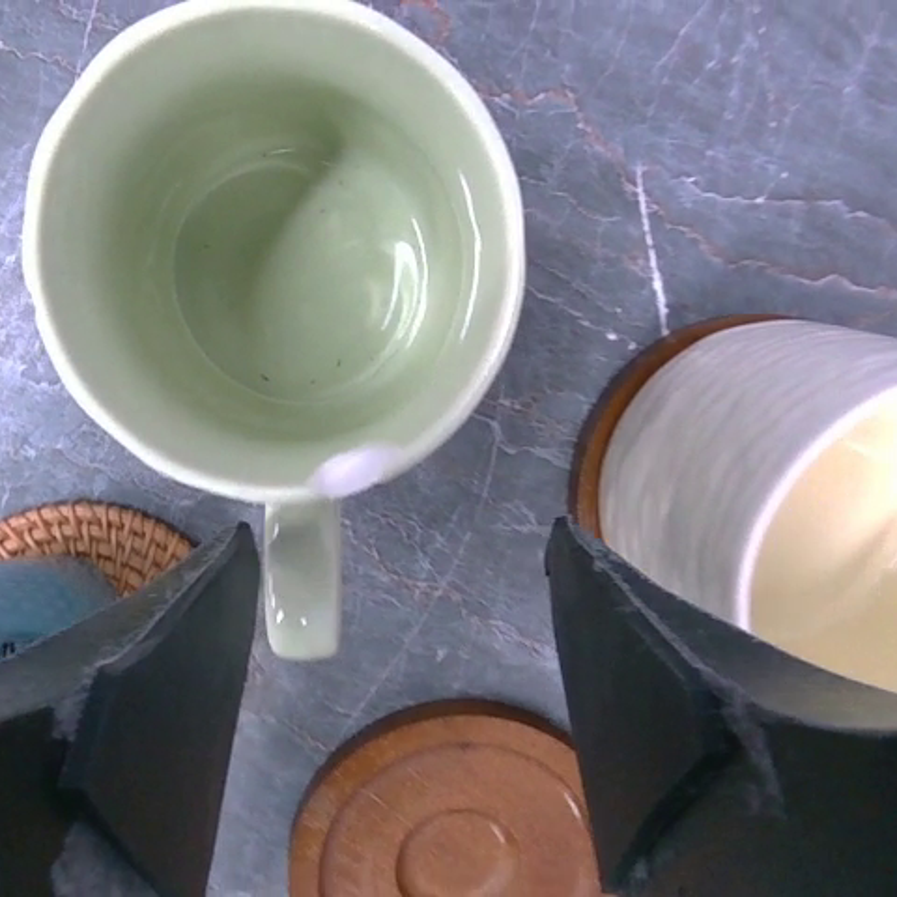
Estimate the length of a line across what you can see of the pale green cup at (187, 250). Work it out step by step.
Real span ~ 8.6 cm
Edge pixels: (32, 160), (467, 415)
Apparent span = sqrt((467 - 32)**2 + (415 - 160)**2) = 504 px
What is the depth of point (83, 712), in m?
0.071
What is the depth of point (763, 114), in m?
0.238
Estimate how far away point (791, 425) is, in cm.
16.3
